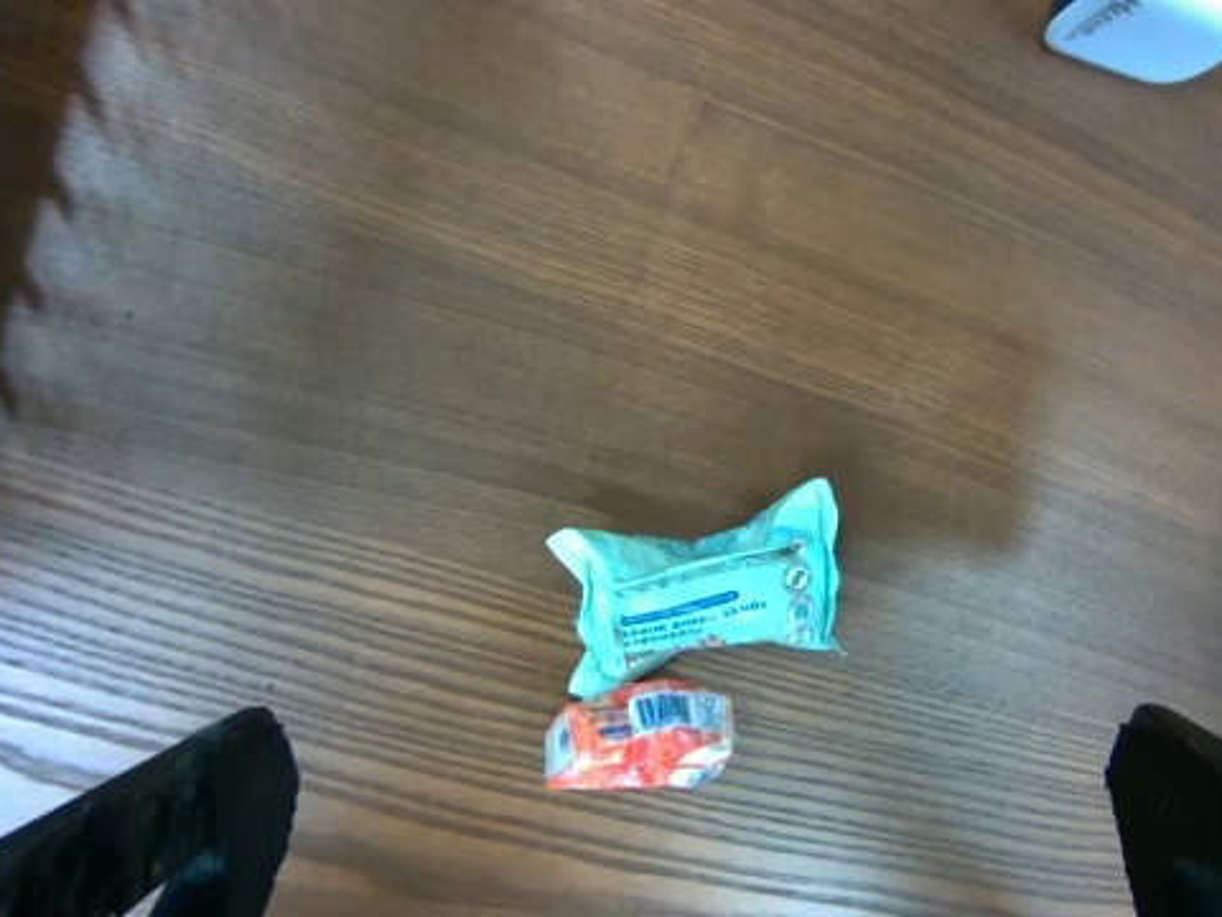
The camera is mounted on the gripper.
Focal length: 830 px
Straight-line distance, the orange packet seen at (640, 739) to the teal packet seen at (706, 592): 6 centimetres.
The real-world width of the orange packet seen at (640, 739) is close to 4 centimetres.
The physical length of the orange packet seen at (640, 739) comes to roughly 8 centimetres.
